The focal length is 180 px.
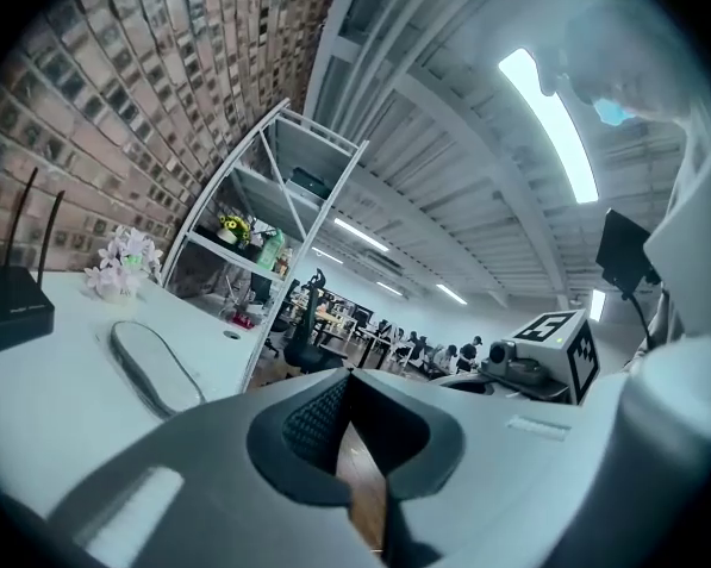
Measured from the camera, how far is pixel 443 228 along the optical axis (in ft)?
9.657

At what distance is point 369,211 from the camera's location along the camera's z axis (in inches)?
131.30

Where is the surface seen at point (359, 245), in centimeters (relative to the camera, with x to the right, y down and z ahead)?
(8.8, -91.4, 423.0)

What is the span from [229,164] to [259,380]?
5.848ft

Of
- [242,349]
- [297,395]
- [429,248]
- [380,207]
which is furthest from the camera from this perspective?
[429,248]

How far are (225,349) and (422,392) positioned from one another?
1.892ft

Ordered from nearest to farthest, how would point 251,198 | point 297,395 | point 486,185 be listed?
point 297,395, point 251,198, point 486,185

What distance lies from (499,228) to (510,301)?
273.5 cm

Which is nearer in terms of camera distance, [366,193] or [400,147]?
[400,147]

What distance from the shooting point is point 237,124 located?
59.1 cm

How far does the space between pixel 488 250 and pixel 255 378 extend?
3986mm

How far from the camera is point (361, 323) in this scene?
4.227 meters

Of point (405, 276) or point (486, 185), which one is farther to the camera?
point (405, 276)

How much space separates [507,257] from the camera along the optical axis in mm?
2732

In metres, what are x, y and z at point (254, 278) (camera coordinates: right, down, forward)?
(-1.274, -0.069, 2.072)

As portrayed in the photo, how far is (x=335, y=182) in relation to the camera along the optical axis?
124.4cm

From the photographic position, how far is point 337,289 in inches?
172.89

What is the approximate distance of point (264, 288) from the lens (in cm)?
220.0

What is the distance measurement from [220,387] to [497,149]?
2170 millimetres

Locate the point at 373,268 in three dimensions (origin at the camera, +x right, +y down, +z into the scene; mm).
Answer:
(430, -371, 4274)

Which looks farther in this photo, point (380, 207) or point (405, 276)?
point (405, 276)

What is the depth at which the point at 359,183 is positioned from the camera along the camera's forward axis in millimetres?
2418

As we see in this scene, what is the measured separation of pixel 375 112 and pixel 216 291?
2184 millimetres
